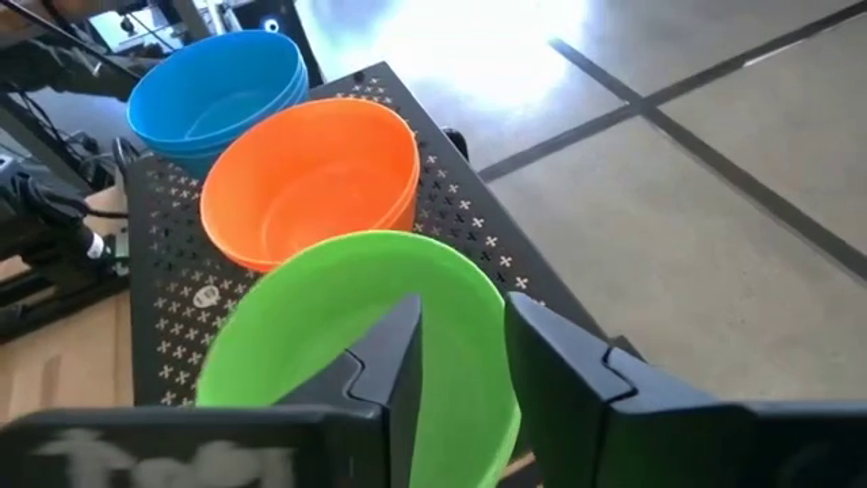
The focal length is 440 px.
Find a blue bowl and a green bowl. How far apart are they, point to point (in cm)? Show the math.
Blue bowl: pixel (221, 83), depth ≈ 33.2 cm
Green bowl: pixel (308, 311), depth ≈ 20.4 cm
Offset across the image ≈ 18.3 cm
Depth offset = 33.2 − 20.4 = 12.8 cm
Total distance = √(offset across the image² + depth offset²) = √(18.3² + 12.8²) = 22.3 cm
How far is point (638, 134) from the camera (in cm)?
165.6
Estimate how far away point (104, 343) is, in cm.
44.1
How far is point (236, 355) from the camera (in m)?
0.178
